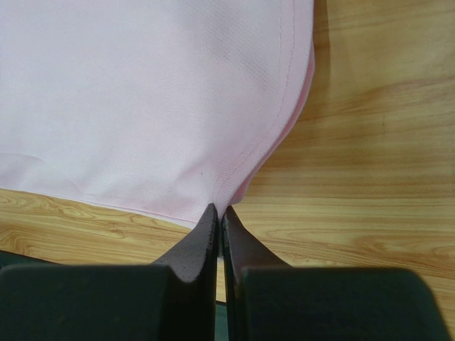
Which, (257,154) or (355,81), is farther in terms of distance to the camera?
(257,154)

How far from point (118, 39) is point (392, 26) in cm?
15.0

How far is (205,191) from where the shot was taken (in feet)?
0.682

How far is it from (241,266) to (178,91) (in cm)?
13.6

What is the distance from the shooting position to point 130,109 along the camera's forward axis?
0.207 metres

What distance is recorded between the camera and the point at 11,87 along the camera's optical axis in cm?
25.2

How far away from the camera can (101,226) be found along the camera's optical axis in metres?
0.282

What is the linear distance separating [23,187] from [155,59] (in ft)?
0.739

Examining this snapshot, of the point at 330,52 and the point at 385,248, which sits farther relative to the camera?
the point at 385,248

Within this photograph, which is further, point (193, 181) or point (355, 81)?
point (193, 181)

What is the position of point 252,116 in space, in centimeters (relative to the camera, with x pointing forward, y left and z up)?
(17.3, -1.4, 3.0)

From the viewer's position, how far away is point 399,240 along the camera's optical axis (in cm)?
17.0

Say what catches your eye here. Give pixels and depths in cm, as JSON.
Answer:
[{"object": "hem", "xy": [286, 94], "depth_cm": 15.8}]

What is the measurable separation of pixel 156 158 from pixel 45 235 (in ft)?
0.688

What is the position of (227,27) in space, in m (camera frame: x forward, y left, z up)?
(0.156, 0.000, 0.073)

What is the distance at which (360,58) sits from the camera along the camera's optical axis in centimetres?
14.1

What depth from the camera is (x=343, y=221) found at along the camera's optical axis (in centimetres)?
17.9

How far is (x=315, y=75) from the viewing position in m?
0.152
